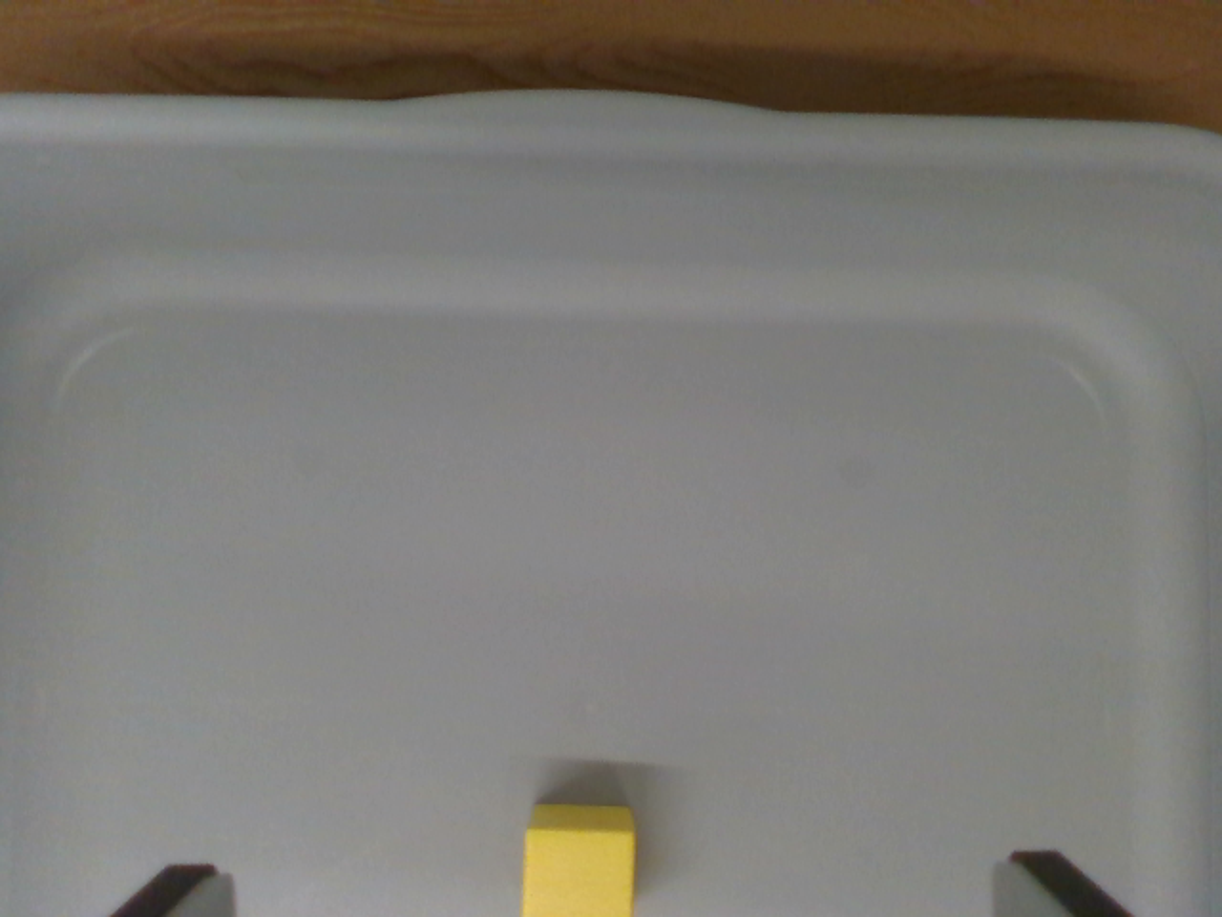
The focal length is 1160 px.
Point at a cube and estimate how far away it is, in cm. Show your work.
Location: (579, 845)
Endpoints: (525, 860), (632, 863)
Span in the image = √((632 − 525)² + (863 − 860)²) = 107 px
Physical span ≈ 4.3 cm
Distance from the camera = focal length × physical span ÷ span in the image = 1160 × 4.3 ÷ 107 = 46.6 cm
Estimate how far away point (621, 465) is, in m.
0.526
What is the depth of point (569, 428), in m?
0.527
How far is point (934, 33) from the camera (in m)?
0.538
